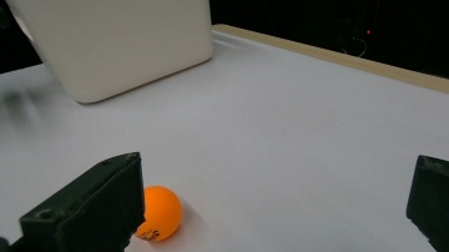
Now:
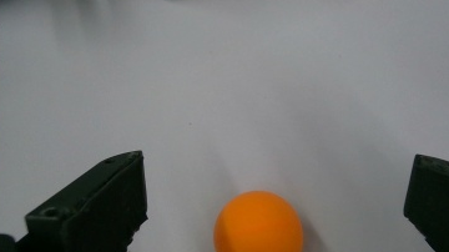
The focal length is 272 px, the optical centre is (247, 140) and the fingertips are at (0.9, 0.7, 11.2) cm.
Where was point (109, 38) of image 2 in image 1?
[42, 137]
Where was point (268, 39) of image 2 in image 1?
[163, 117]
